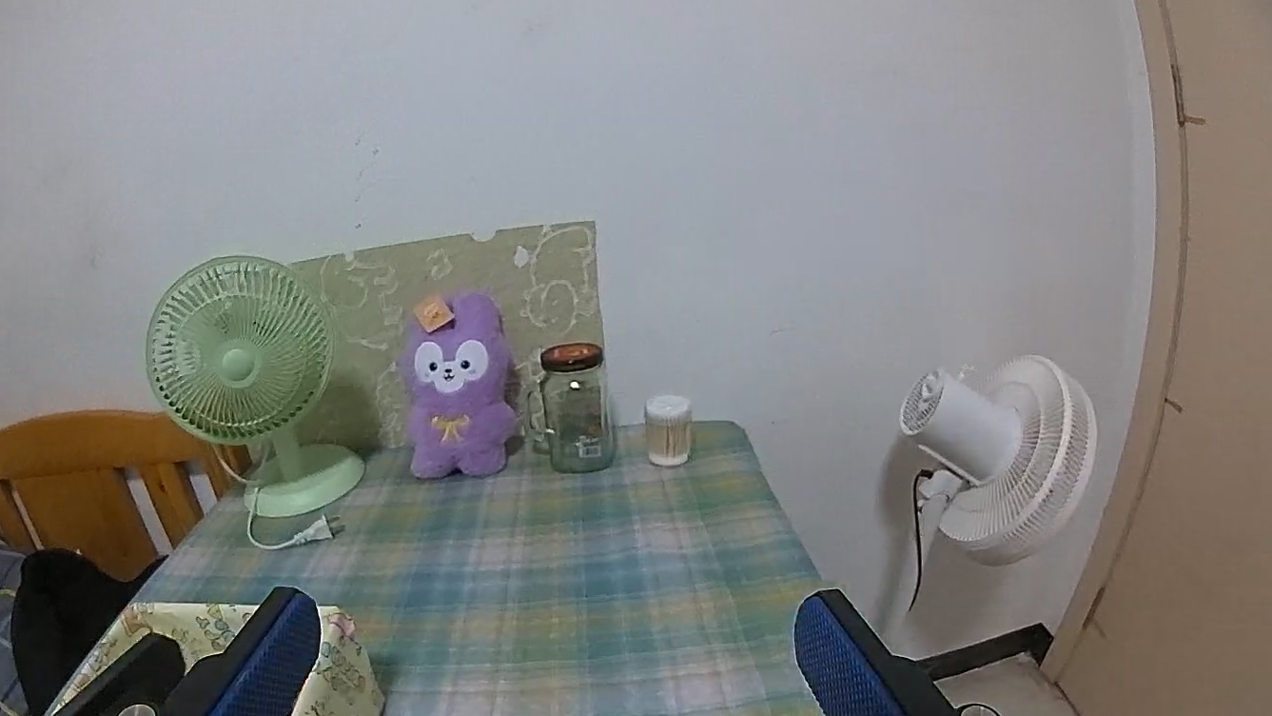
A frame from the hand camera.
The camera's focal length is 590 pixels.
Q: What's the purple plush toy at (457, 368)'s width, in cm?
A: 12.2 centimeters
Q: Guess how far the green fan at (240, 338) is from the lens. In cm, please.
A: 55.6 centimeters
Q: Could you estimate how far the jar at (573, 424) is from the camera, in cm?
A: 68.6 centimeters
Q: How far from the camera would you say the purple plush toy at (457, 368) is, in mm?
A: 696 millimeters
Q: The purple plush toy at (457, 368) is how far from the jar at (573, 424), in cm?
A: 15.4 centimeters
